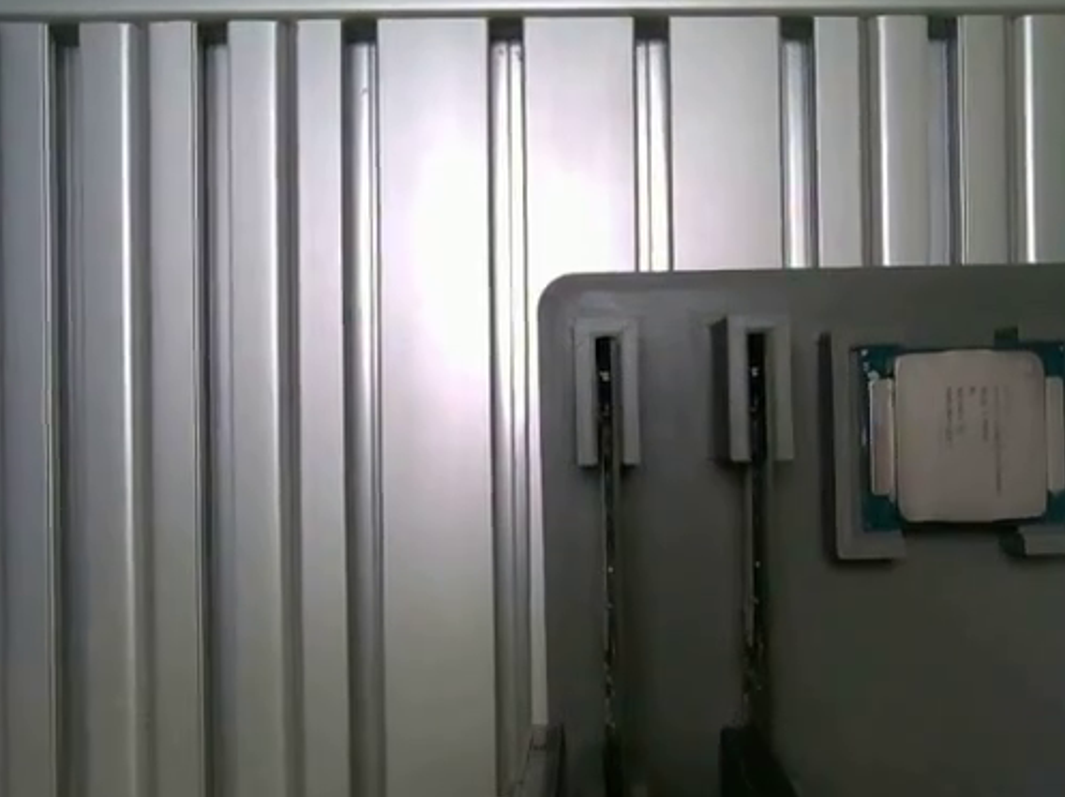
I'm about to grab the square silver processor chip at (969, 412). How wide is it in millimeters? No need to be exact. 39 millimetres
The square silver processor chip at (969, 412) is how far from the camera in millimeters? No need to be exact. 208 millimetres
